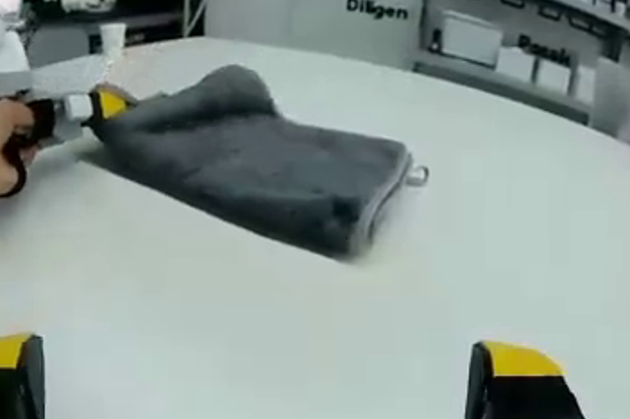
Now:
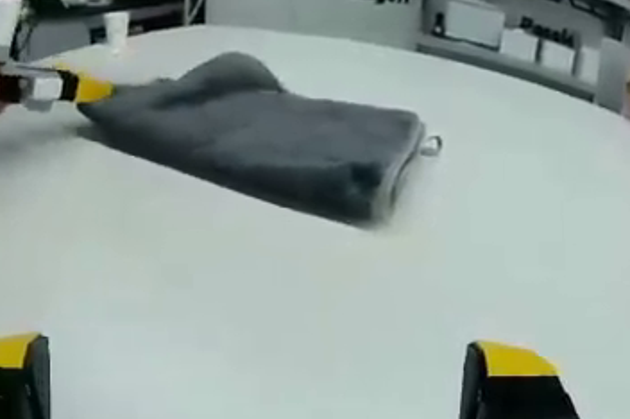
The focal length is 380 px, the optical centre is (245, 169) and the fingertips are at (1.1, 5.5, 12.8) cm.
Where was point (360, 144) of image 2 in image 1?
[346, 175]
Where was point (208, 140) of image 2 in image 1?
[199, 167]
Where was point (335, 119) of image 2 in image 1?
[324, 147]
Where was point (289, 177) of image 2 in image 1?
[275, 209]
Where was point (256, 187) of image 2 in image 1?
[245, 217]
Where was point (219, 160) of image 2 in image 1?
[209, 189]
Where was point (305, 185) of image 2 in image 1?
[290, 217]
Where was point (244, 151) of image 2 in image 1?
[233, 180]
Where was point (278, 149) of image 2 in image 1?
[266, 179]
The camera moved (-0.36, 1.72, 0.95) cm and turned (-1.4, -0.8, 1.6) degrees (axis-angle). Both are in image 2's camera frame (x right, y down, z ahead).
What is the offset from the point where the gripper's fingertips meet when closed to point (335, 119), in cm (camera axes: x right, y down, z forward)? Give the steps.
Same point in image 1: (324, 147)
Lens distortion: too large to triangulate
Depth by eye: about 36.1 cm
Right of the camera: about 8.8 cm
Down from the camera: about -4.9 cm
From the fingertips = (right, down, depth) - fingertips = (8.8, -4.9, 36.1) - (1.1, 5.5, 12.8) = (7.7, -10.4, 23.3) cm
Would closing now pinch that exact spot? no
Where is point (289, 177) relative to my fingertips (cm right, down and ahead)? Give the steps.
Same point in image 1: (275, 209)
Lens distortion: small
With the camera's turn undone = (275, 209) rotated by (1.4, 0.8, -1.6) degrees = (281, 199)
Shift in y = 199 - 177 = 22 px
Pixels from centre = 199 - 169 = 30 px
Depth = (focal length * move down - pixels from centre * move ahead) / shift = (380 * 1.72 - 30 * 0.95) / 22 = (653.6 - 28.5) / 22 = 625.1 / 22 = 28.4 cm
Right of the camera = (x - centre x) * depth / focal length = (289 - 245) * 28.4 / 380 = 3.3 cm
Down from the camera = (y - centre y) * depth / focal length = (177 - 169) * 28.4 / 380 = 0.6 cm
From the fingertips = (right, down, depth) - fingertips = (3.3, 0.6, 28.4) - (1.1, 5.5, 12.8) = (2.2, -4.9, 15.6) cm
Would closing now pinch that exact spot? no
